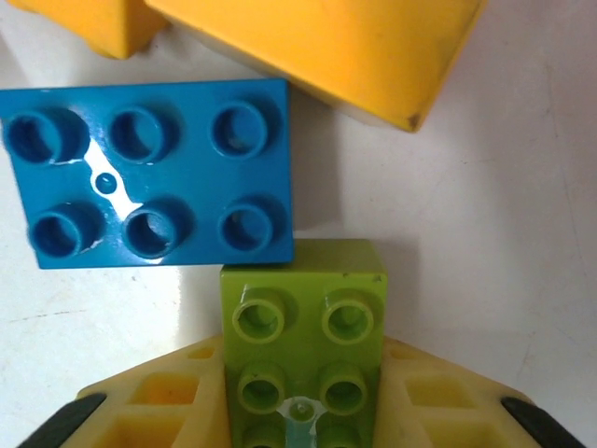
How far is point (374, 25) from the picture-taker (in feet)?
0.146

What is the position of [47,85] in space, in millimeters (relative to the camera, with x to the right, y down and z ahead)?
(-52, -29, 75)

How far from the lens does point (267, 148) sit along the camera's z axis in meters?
0.061

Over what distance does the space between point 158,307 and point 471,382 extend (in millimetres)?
71

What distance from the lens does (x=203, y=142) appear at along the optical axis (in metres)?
0.061

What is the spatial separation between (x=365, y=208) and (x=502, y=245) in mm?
35

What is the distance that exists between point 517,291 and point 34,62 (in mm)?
120

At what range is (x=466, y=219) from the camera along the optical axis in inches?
3.32

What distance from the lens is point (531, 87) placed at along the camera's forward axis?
0.076 metres

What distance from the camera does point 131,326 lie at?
9.2 centimetres

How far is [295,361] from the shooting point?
73mm

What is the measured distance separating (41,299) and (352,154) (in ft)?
0.272

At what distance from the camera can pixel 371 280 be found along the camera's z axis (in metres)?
0.068

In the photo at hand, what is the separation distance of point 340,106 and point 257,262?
0.031 meters

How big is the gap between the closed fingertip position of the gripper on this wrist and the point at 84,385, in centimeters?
5.9

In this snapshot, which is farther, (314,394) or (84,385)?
(84,385)

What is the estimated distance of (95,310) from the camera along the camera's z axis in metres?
0.091

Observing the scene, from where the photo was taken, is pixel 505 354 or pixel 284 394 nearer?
pixel 284 394

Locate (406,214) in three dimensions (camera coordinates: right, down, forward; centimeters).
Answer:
(2.5, -0.2, 8.4)

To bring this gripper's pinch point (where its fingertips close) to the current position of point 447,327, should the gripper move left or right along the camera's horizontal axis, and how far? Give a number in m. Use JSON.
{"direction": "right", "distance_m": 0.037}

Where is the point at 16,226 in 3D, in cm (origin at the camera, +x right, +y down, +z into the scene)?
(-6.5, 0.1, 8.4)

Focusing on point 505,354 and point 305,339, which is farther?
point 505,354

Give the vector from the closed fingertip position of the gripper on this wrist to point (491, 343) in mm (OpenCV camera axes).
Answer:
(49, -3, 0)

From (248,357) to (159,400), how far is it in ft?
0.059
